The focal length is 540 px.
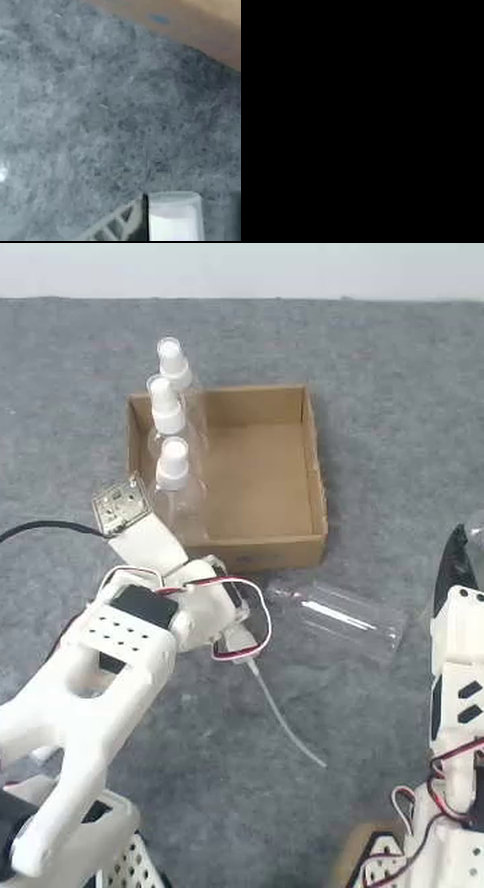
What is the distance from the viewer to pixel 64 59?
0.12m

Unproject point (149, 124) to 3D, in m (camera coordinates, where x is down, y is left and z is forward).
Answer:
(0.001, -0.007, 0.126)

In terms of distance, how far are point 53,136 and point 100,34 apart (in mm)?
25

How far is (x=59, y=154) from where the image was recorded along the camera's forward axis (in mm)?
124

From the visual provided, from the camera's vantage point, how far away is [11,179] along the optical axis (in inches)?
4.91

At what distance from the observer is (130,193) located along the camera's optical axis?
129 millimetres

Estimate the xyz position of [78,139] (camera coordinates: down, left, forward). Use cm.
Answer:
(0.4, 0.9, 12.4)

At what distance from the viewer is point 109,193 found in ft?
0.42

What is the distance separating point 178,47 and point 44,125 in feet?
0.11

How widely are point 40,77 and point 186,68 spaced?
0.107ft

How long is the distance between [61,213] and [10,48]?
0.125 feet

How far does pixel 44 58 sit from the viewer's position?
0.398 ft

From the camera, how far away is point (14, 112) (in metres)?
0.12

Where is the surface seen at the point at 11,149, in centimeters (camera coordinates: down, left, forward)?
(0.6, 2.4, 12.3)

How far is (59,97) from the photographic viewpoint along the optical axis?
0.401 ft

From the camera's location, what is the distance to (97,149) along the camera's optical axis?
125 millimetres
